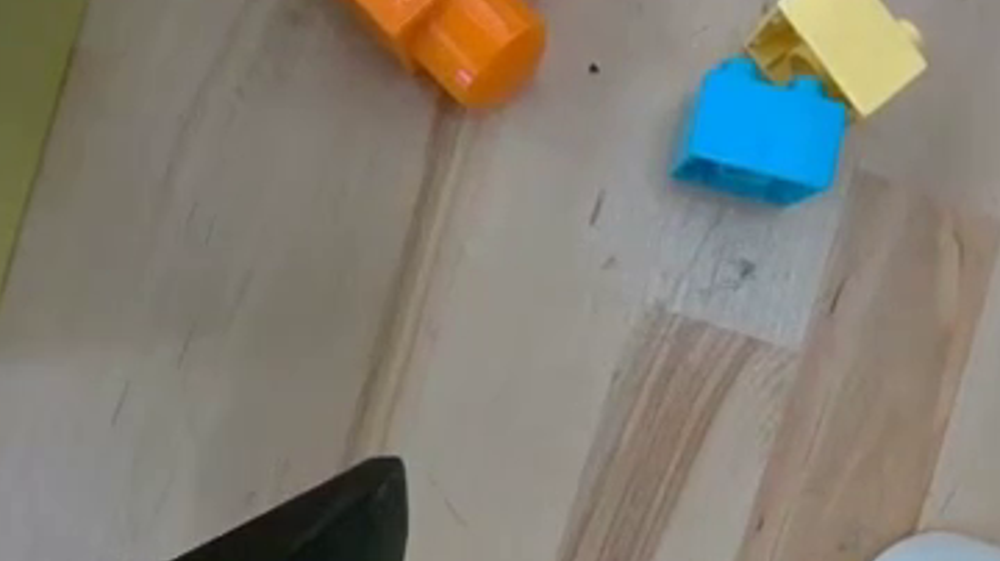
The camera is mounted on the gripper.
Would a gripper nudging the yellow block at <851, 31> straight to the image's vertical midline push it left or right?
left
If the robot kept only the left half of the image, would the blue block at <759, 131> still be visible?
no
Is a left pan the correct fix for the yellow block at <851, 31> being off-centre?
no
